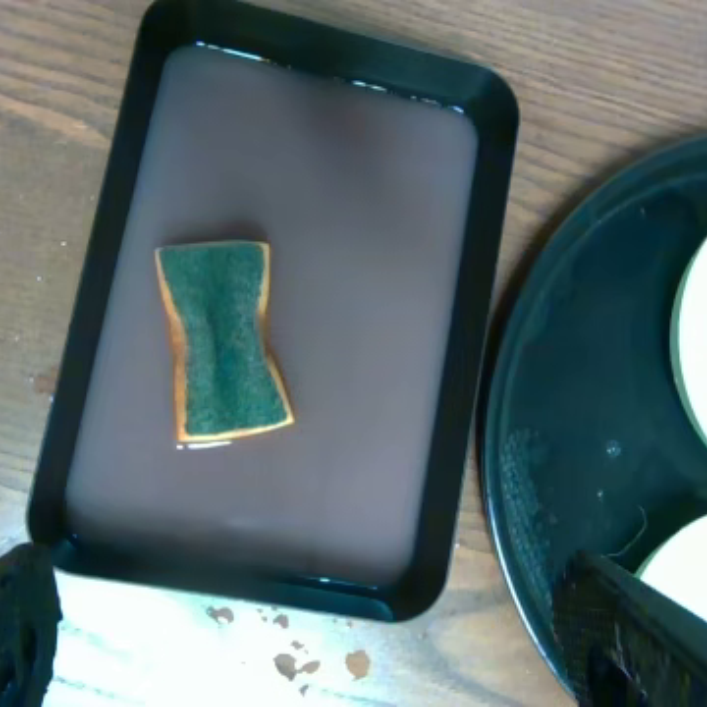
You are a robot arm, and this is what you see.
I need to know whether the sponge is less than 33 cm from the hand's fingertips.
[a] Yes
[b] No

a

Determine the axial distance between the fingertips and the brown tray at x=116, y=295.
[a] 69 cm
[b] 22 cm
[c] 39 cm
[d] 13 cm

b

From the jaws, how far left or right is the brown tray?
[a] left: 9 cm
[b] right: 9 cm

a

